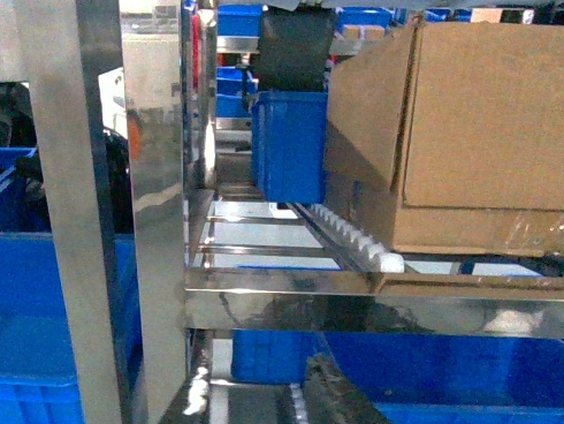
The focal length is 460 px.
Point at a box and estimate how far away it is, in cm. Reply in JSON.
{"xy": [460, 168], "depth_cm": 40.6}
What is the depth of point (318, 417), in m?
0.087
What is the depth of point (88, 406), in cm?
43.7
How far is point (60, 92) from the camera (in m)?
0.295
